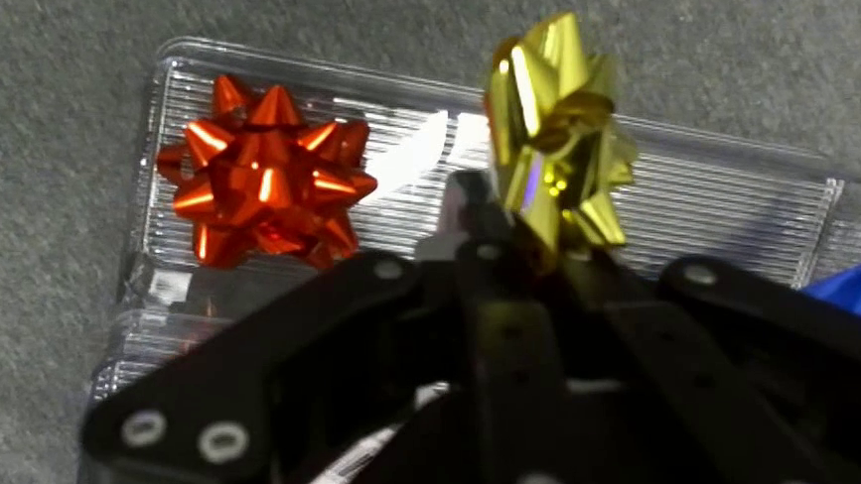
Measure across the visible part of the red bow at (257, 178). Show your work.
Physical size ≈ 6.7 cm
Edges: (157, 160), (363, 197)
Size in pixels = sqrt((363 - 157)^2 + (197 - 160)^2) = 209 px
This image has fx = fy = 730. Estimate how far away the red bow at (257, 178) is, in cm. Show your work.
Distance from the camera = focal length * physical size / size in pixels = 730 * 6.7 / 209 = 23.4 cm
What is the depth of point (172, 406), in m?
0.088
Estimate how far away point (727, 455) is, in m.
0.074
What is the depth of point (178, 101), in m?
0.245
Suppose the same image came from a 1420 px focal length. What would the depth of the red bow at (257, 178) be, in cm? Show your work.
Distance from the camera = focal length * physical size / size in pixels = 1420 * 6.7 / 209 = 45.5 cm
